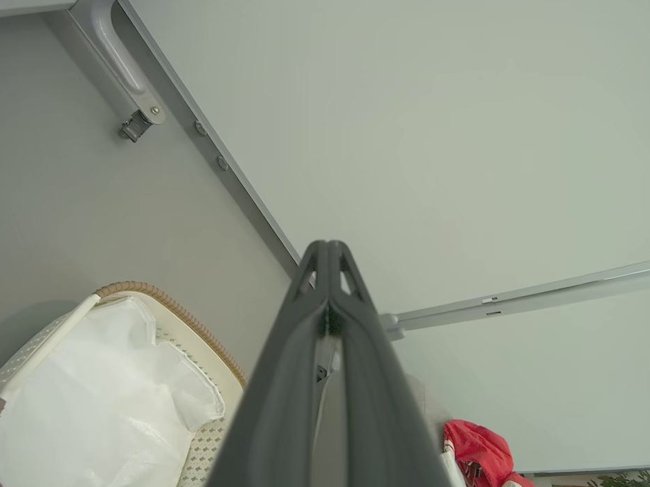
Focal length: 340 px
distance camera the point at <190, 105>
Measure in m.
0.679 metres
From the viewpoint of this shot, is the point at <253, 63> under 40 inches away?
yes
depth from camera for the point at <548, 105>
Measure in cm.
56.8 centimetres
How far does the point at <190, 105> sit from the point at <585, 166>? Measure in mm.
778 millimetres
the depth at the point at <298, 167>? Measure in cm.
72.4 centimetres
